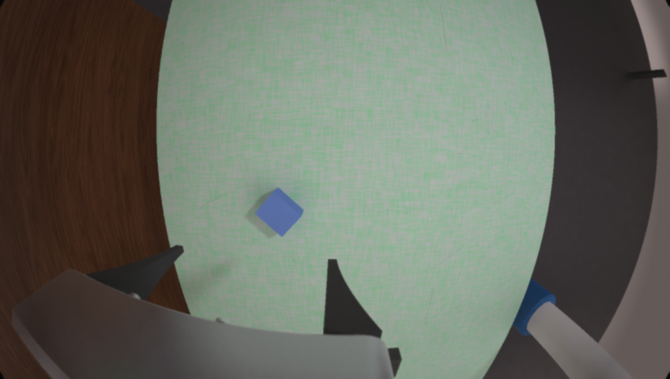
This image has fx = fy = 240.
Pixel (208,264) — how much sideways and how much up or down to line up? Roughly is fine.
left: 100 mm / down: 77 mm
Tell me if the tool tip is pointed at pixel (231,158) with no more than 50 mm of miss. Yes or no?
no
How much space is there between your fingertips and the block near (280,212)? Roughly is fine.
91 mm
from the fingertips, is pixel (464,36) under 200 mm away
Yes or no?
no
